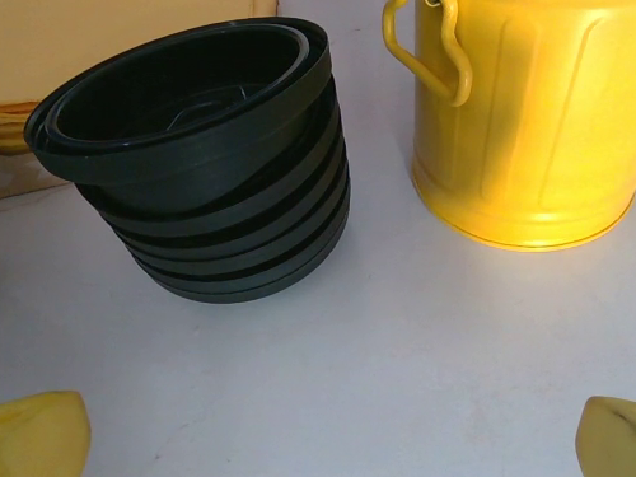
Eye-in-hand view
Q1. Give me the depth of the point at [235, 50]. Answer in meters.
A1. 0.177

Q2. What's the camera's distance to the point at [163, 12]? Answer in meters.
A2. 0.245

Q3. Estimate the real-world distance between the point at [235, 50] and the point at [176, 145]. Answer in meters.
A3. 0.077

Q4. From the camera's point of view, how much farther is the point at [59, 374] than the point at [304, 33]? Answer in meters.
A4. 0.031

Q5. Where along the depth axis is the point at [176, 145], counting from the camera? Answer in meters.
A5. 0.115

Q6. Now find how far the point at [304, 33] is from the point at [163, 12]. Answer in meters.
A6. 0.126

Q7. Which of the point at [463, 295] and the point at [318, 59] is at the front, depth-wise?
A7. point at [318, 59]

